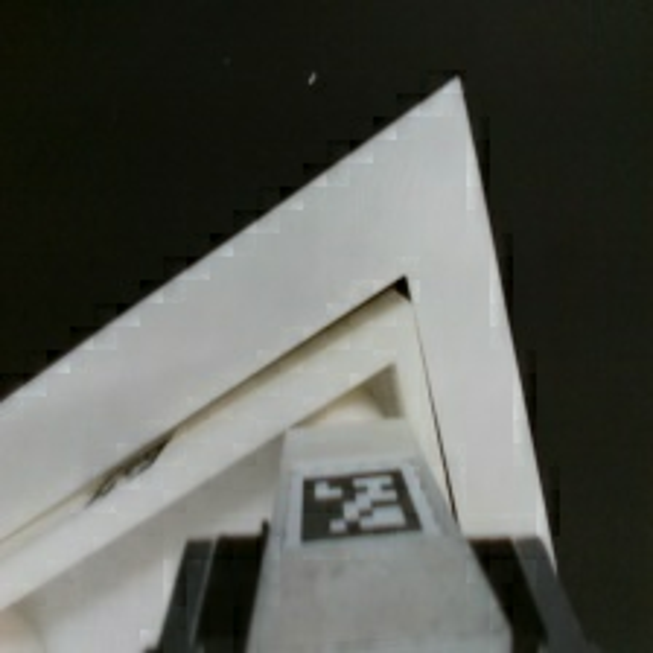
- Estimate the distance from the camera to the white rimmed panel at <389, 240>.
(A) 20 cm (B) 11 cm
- (B) 11 cm
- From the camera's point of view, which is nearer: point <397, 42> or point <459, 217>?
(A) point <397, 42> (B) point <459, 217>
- (B) point <459, 217>
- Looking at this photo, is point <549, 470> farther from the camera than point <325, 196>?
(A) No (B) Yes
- (B) Yes
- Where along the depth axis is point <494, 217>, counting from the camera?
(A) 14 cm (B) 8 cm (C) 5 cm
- (A) 14 cm
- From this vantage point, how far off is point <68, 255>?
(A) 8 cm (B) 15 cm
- (B) 15 cm
